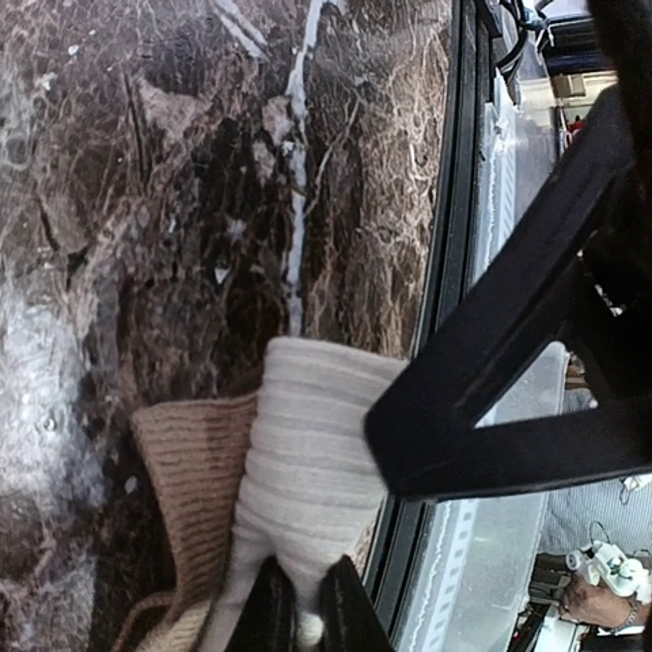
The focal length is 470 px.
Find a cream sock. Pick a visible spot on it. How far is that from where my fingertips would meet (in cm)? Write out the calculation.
Where the fingertips would meet: pixel (307, 570), depth ≈ 9.0 cm
Cream sock: pixel (313, 488), depth ≈ 8.0 cm
Forward = object depth - fingertip depth = 8.0 - 9.0 = -1.0 cm
Right of the fingertips ≈ 0.1 cm
Down from the fingertips ≈ -2.3 cm
Distance = sqrt(forward^2 + right^2 + down^2) = sqrt((-1.0)^2 + 0.1^2 + (-2.3)^2) = 2.5 cm
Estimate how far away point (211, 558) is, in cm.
8.9
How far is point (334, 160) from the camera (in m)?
0.132
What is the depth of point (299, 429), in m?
0.082
